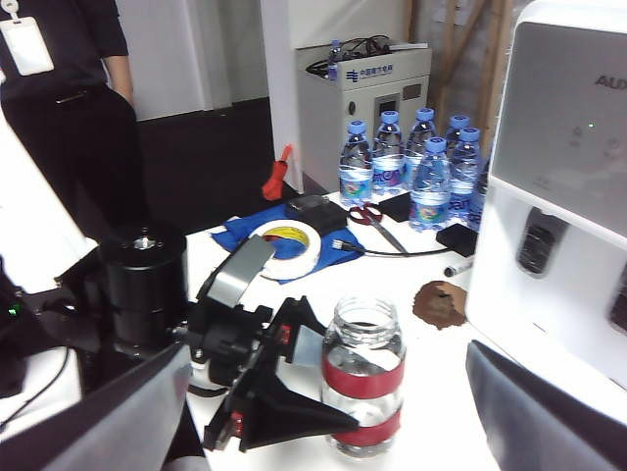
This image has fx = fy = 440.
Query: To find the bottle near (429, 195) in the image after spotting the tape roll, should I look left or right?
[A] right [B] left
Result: A
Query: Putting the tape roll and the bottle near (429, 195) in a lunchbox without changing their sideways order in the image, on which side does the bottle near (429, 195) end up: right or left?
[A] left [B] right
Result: B
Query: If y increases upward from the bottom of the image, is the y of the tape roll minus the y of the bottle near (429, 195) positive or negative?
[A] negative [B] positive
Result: A
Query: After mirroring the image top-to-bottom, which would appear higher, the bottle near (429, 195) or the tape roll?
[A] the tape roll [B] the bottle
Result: A
